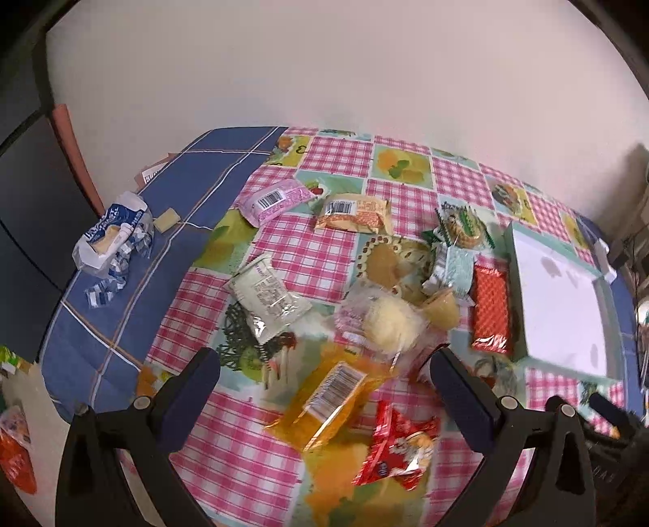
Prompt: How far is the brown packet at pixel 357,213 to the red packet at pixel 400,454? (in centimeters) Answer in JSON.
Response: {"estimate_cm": 26.1}

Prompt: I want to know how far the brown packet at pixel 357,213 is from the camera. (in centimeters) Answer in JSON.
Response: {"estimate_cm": 29.8}

